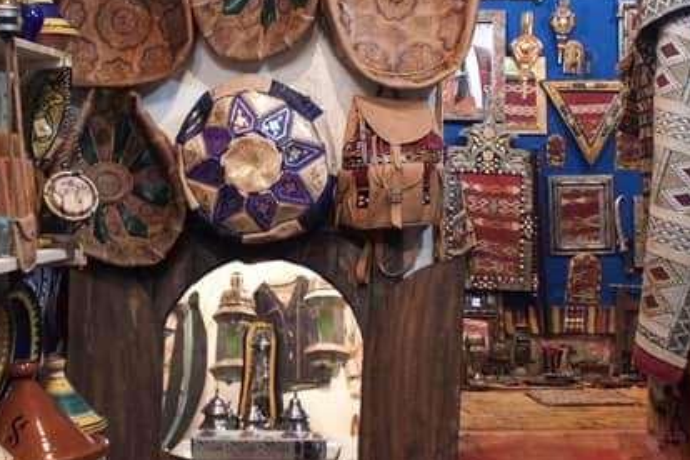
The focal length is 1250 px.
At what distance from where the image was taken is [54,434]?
3.00m

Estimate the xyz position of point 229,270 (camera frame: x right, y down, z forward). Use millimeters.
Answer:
(-362, 127, 3893)

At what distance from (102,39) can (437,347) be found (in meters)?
1.42

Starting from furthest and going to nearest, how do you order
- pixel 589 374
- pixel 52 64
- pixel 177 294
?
pixel 589 374
pixel 177 294
pixel 52 64

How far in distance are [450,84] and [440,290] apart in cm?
375

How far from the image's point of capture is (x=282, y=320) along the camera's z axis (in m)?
3.86

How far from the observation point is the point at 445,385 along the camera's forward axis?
12.6 ft

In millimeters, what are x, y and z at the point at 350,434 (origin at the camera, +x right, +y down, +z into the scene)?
(17, 626, 3850)

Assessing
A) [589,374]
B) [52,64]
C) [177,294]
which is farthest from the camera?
[589,374]

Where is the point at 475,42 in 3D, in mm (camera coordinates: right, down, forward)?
(779, -1122, 7530)

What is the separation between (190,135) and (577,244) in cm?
410

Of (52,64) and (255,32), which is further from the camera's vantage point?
(255,32)

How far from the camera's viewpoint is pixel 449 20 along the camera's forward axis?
12.9 ft

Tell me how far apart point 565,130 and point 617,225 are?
0.64 metres

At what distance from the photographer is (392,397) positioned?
3848 millimetres

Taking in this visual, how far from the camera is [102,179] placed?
12.8 feet

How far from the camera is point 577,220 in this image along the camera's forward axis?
7.46 meters

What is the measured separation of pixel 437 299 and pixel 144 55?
47.0 inches

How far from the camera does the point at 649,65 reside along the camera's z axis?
4.73 metres

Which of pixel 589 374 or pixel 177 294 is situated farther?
pixel 589 374

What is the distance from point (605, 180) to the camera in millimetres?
7481

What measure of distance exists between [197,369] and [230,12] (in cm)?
112

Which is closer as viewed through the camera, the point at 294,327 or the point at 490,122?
the point at 294,327
